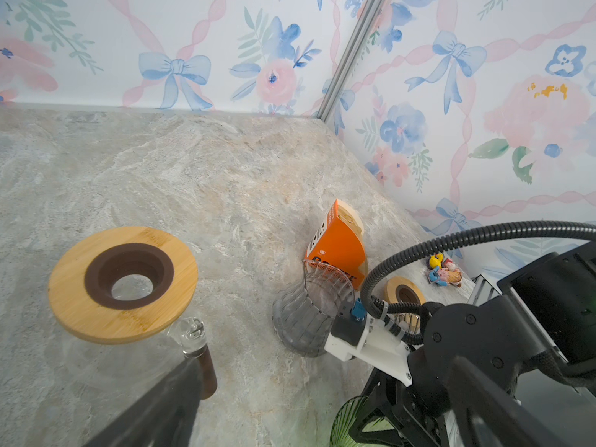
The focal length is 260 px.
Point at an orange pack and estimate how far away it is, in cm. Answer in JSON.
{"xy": [335, 248], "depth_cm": 44.2}
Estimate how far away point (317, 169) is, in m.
0.705
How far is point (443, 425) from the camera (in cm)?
25.3
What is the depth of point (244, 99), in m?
0.717
